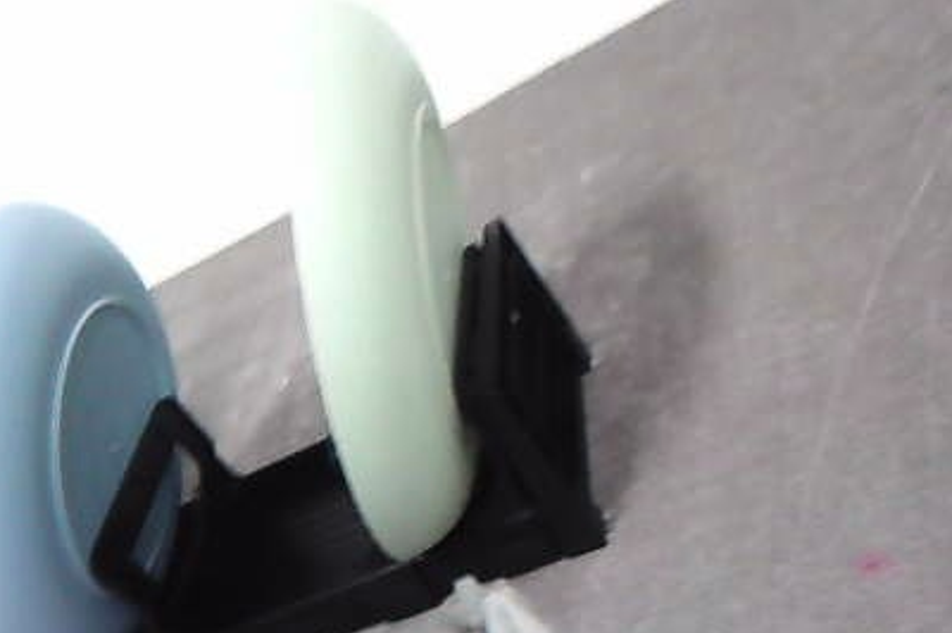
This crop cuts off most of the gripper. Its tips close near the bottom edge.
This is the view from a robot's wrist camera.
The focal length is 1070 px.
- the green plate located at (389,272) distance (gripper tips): 18.3 cm
